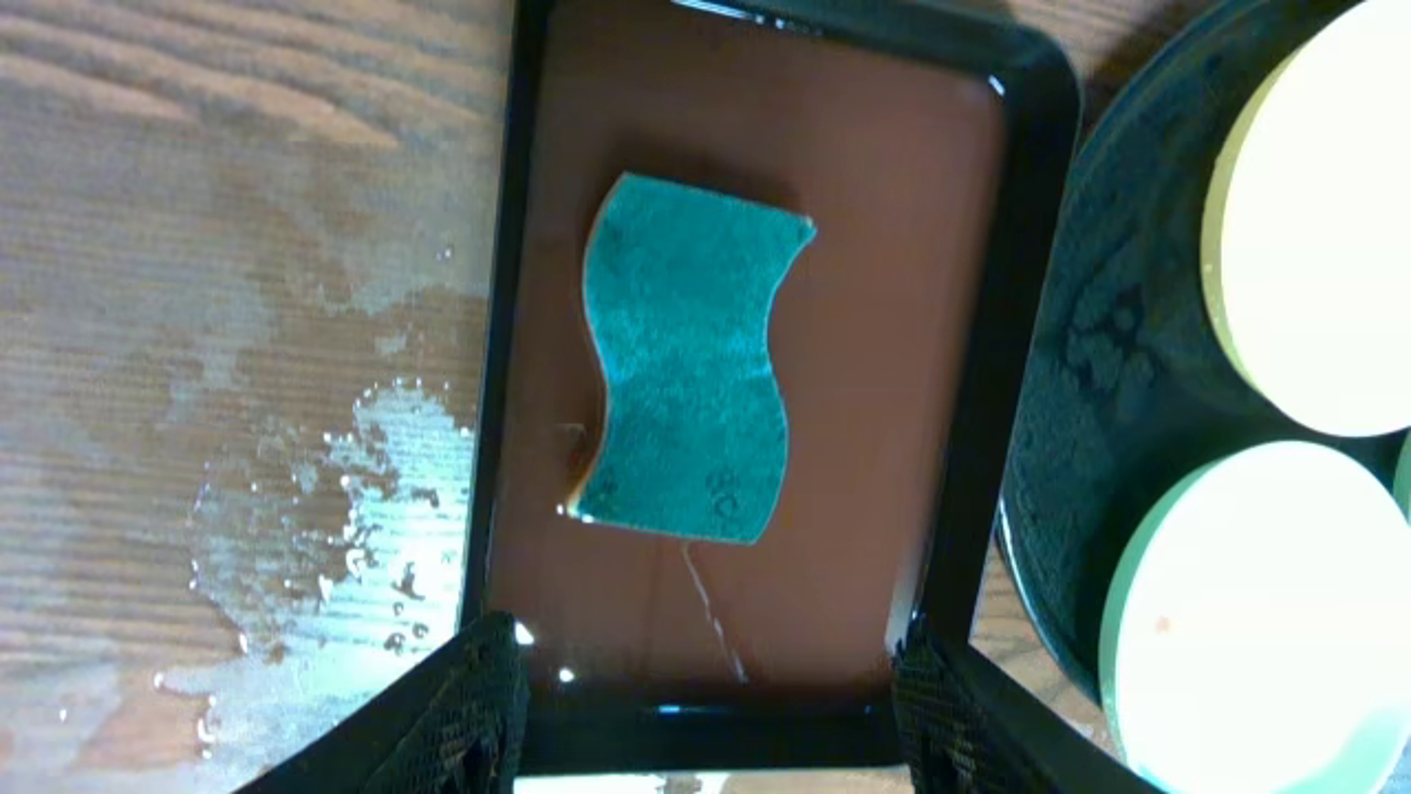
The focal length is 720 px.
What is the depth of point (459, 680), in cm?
7.4
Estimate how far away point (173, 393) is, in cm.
23.3
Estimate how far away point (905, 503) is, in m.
0.291
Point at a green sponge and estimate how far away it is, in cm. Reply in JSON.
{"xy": [693, 250], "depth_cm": 23.3}
